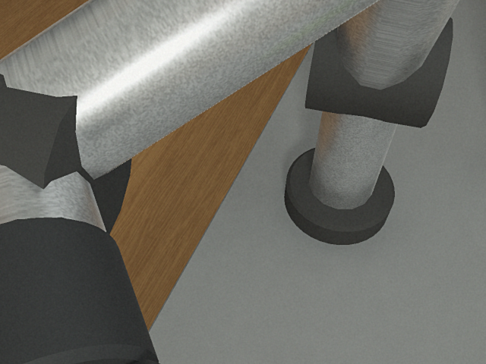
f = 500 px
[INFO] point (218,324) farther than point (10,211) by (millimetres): 305
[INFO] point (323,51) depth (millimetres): 372
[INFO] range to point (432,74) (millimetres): 363
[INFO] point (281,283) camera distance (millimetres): 507
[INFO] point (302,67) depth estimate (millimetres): 705
